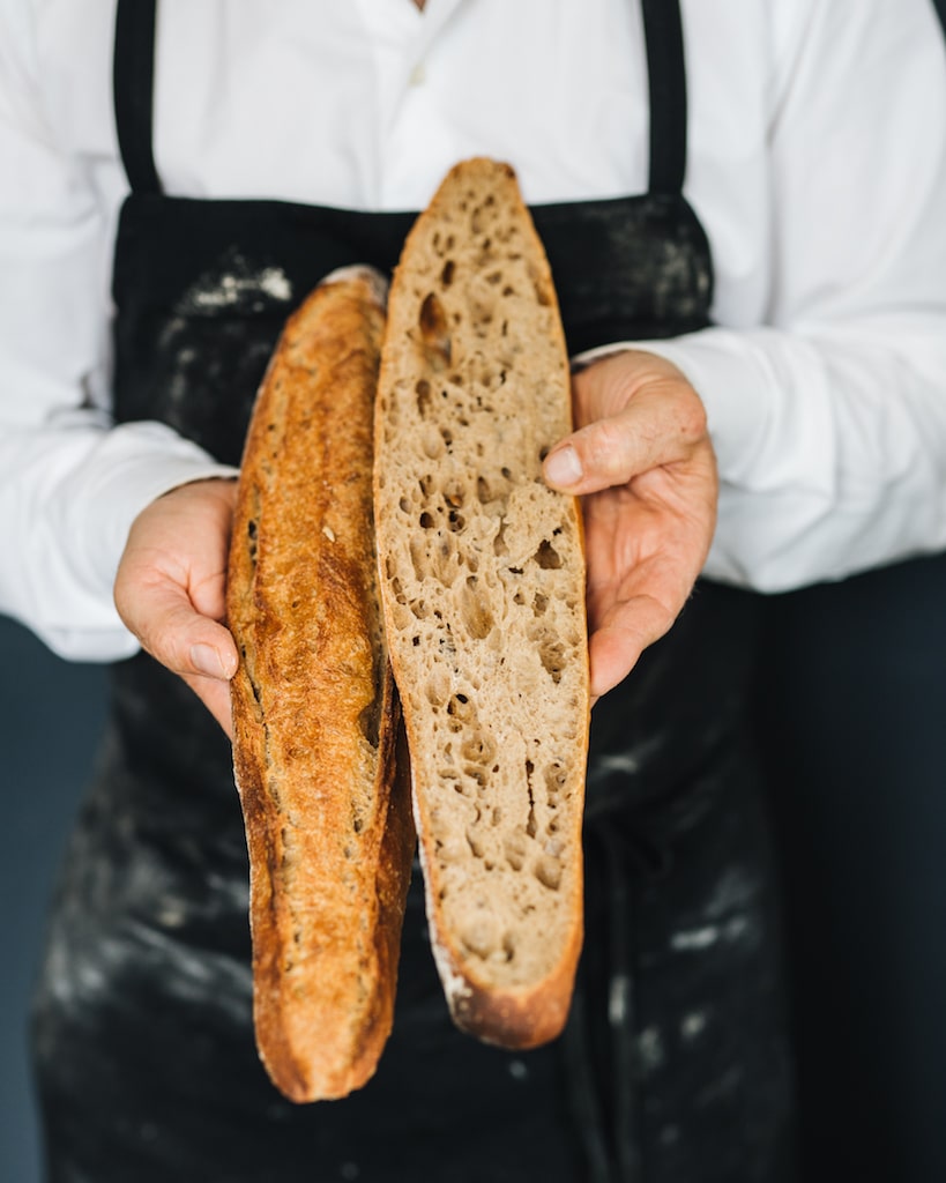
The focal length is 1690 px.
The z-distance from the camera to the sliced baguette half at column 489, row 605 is 678 mm.
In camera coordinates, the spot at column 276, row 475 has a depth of 704 mm.
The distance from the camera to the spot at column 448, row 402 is 712 mm.
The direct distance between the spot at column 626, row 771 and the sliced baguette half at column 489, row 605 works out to 205 mm.
